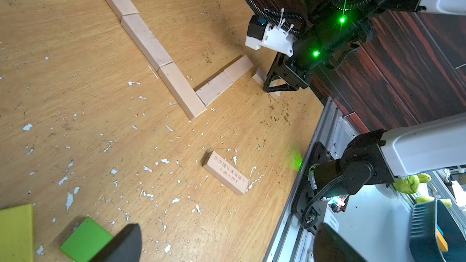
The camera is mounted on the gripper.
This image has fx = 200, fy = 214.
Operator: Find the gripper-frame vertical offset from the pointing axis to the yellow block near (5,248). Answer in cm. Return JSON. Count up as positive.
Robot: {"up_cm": -7.1}
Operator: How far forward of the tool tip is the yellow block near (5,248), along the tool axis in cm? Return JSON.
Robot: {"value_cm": 3.8}
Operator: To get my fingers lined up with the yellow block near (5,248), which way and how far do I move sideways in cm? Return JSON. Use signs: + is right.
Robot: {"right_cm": -17.2}
